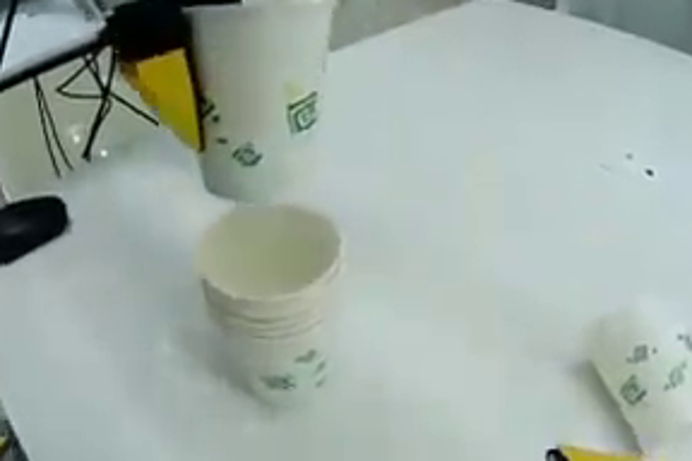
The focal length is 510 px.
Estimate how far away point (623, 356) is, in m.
0.23
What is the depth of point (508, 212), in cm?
42.1
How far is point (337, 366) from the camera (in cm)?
31.4
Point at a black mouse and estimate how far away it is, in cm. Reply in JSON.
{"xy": [25, 226], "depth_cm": 44.2}
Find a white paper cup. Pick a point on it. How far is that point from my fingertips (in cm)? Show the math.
Where the fingertips would meet: pixel (316, 408), depth ~ 12.8 cm
White paper cup: pixel (260, 49), depth ~ 18.0 cm
Forward = object depth - fingertip depth = 18.0 - 12.8 = 5.2 cm
Right of the fingertips ~ -1.6 cm
Down from the fingertips ~ -11.2 cm
Straight-line distance = sqrt(forward**2 + right**2 + down**2) = sqrt(5.2**2 + (-1.6)**2 + (-11.2)**2) = 12.5 cm
